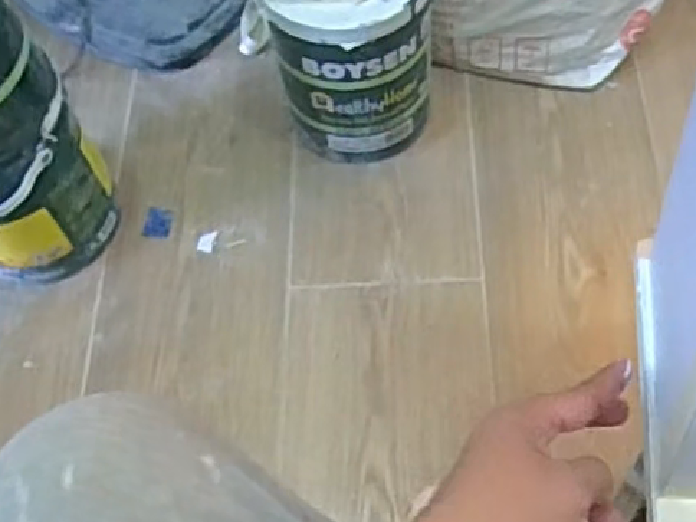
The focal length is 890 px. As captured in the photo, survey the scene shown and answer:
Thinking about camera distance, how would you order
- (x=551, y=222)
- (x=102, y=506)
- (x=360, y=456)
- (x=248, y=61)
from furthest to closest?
(x=248, y=61), (x=551, y=222), (x=360, y=456), (x=102, y=506)

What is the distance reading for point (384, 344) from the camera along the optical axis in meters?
0.904

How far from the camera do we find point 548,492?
0.367 m

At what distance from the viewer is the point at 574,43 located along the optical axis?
0.995m

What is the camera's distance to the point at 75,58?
1128 millimetres

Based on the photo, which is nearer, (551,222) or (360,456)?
(360,456)

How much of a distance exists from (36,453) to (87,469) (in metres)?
0.026

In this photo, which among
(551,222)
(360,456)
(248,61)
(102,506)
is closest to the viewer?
(102,506)

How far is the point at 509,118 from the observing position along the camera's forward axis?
40.27 inches

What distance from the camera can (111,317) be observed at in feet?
3.149

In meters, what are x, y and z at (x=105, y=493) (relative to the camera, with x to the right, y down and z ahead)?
(-0.097, 0.094, 0.366)

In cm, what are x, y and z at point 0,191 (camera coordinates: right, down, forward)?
(-31.2, -6.2, 81.7)

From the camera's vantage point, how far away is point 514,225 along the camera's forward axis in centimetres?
95.3

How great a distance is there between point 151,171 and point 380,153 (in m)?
0.266

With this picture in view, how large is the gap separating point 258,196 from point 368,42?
9.72 inches

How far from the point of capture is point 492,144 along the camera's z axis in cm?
100.9

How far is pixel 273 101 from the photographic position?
1070mm

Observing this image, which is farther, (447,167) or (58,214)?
(447,167)

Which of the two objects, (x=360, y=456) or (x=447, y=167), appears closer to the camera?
(x=360, y=456)

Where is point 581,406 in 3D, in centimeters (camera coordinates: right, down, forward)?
(11.5, 7.1, 43.2)

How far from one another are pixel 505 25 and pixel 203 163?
38.0cm

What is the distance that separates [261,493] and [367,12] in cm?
54.9

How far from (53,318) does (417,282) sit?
1.271ft
